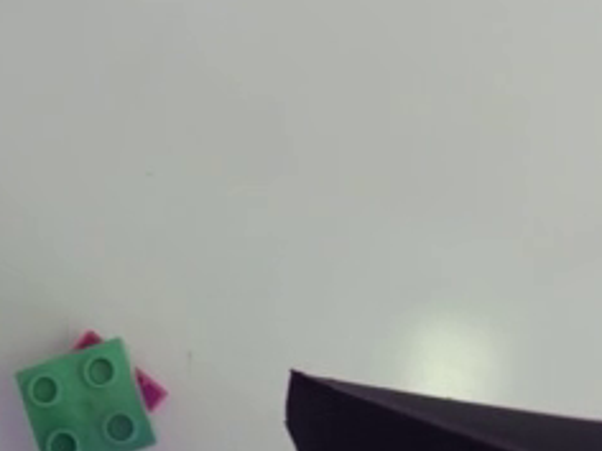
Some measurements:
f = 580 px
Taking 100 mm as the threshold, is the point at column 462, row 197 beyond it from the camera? Yes.
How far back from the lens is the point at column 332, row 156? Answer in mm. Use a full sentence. Along the camera's viewing axis, the point at column 332, row 156 is 225 mm out.
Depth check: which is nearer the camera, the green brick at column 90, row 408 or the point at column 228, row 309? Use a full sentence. Of the green brick at column 90, row 408 and the point at column 228, row 309, the shallower in depth is the green brick at column 90, row 408.
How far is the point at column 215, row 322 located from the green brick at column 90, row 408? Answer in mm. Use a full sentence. The segment joining the point at column 215, row 322 and the green brick at column 90, row 408 has a length of 63 mm.
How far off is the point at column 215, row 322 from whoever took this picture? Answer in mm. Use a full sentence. The point at column 215, row 322 is at a depth of 198 mm.
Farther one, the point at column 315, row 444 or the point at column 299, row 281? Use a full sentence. Depth comparison of the point at column 315, row 444 and the point at column 299, row 281: the farther is the point at column 299, row 281.
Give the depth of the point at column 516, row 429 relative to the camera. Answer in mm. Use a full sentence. The point at column 516, row 429 has a depth from the camera of 72 mm.
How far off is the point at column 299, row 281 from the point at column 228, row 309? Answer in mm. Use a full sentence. Going straight from the point at column 228, row 309 to the point at column 299, row 281 covers 28 mm.
